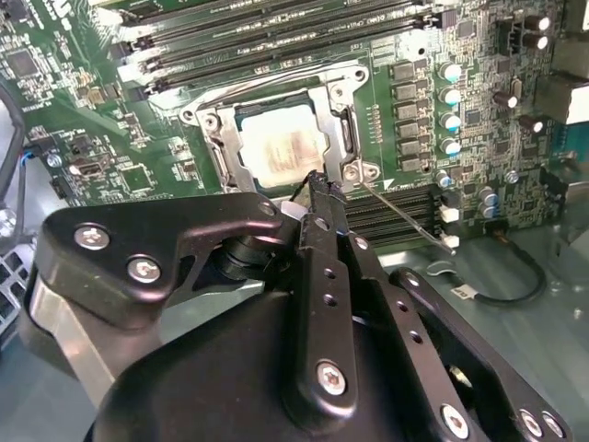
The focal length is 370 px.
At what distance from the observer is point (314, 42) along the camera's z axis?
0.178m

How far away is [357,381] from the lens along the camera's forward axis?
0.064 metres

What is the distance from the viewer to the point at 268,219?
11.1 cm

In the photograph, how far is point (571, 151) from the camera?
0.651 ft

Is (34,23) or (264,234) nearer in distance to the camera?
(264,234)

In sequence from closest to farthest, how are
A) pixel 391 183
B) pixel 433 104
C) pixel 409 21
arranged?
pixel 409 21 < pixel 433 104 < pixel 391 183

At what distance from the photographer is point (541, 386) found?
0.158 meters

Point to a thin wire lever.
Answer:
(405,216)

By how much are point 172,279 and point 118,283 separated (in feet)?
0.033

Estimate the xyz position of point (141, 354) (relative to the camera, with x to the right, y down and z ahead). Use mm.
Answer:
(-27, 24, 66)

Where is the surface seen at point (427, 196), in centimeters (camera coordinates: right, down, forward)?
(8.1, -1.4, 21.9)

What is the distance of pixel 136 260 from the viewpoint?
7.1cm

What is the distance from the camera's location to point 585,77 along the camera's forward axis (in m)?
0.163

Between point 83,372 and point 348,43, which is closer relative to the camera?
point 83,372

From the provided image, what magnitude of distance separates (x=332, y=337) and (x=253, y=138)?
0.479 feet

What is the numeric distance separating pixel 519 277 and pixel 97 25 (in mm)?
260

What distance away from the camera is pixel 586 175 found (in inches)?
7.64

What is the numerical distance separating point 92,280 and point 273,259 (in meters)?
0.057
